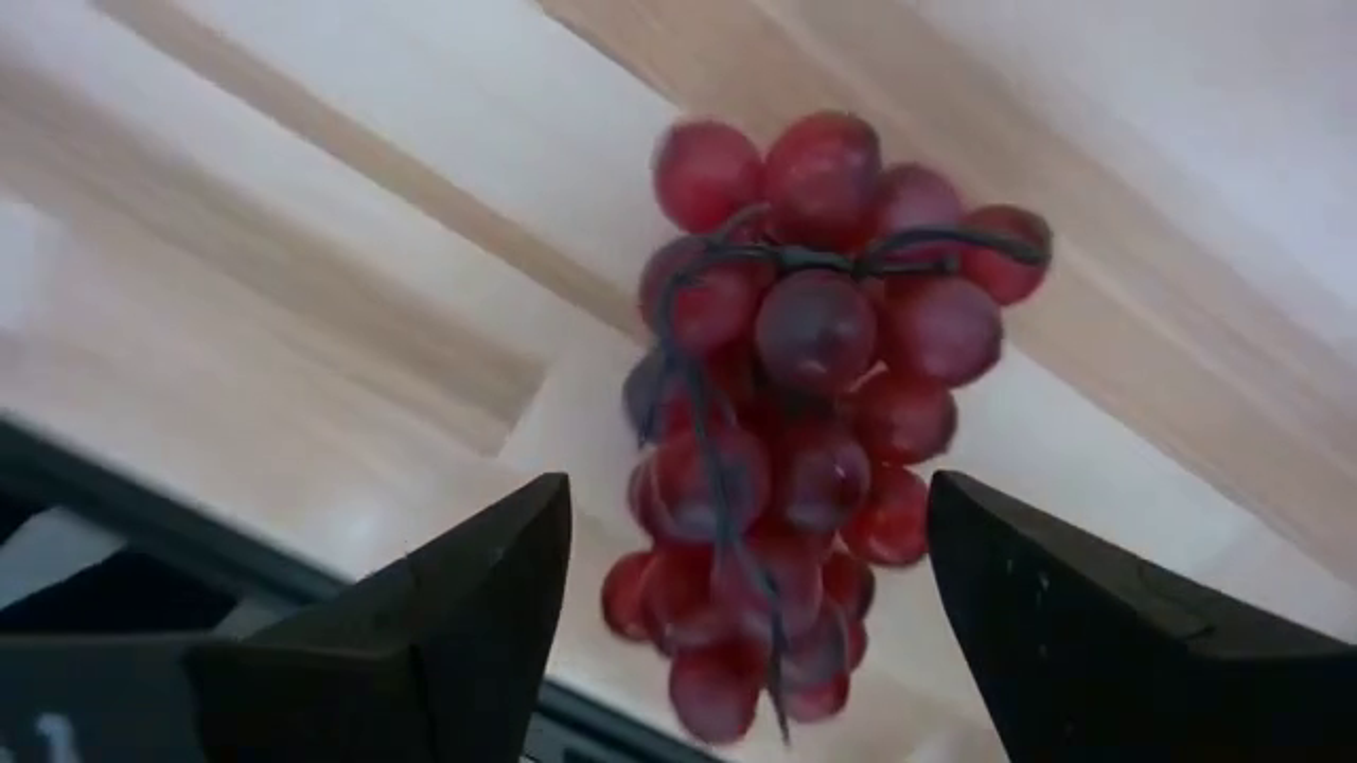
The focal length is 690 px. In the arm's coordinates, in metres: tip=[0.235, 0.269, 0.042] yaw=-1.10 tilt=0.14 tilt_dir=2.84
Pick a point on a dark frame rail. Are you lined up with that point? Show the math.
Dark frame rail: pixel (179, 526)
Going straight down, the gripper lands at: (754, 501)
Gap right in the image ~ -0.149 m
Gap up in the image ~ -0.049 m
Image right, in the arm's axes = (cos(yaw), sin(yaw)) = (cos(-1.10), sin(-1.10)) = (0.454, -0.891)
Image up, in the arm's axes = (-sin(yaw), cos(yaw)) = (0.891, 0.454)
Move = gap right * image right + gap up * image up = -0.149 * (0.454, -0.891) + (-0.049) * (0.891, 0.454) = (-0.111, 0.111) m
New position = tip + move = (0.235, 0.269) + (-0.111, 0.111) = (0.124, 0.380) m
Length of the move = sqrt((-0.111)**2 + 0.111**2) = 0.157 m
Lined up (within 0.02 m)? 0.157 >= 0.02, so no
